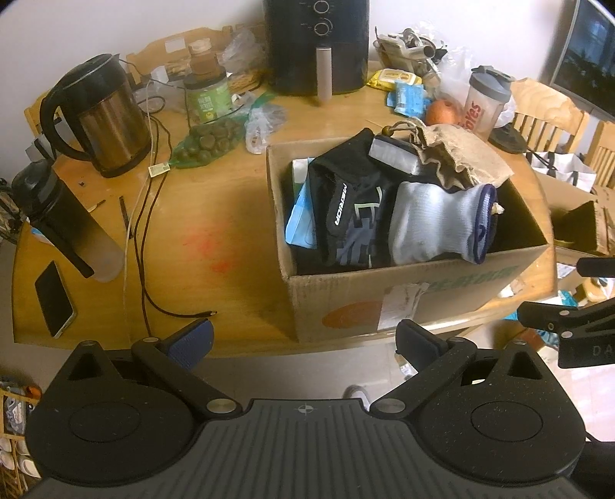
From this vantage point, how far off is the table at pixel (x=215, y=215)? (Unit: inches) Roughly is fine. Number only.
17

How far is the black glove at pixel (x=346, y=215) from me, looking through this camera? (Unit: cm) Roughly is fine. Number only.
21

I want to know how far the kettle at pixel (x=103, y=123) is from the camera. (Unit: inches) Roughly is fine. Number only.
16

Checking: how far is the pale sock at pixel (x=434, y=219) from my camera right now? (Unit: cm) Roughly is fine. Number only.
19

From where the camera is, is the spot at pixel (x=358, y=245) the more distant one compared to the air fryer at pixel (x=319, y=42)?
No.

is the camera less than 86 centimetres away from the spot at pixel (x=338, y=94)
Yes.

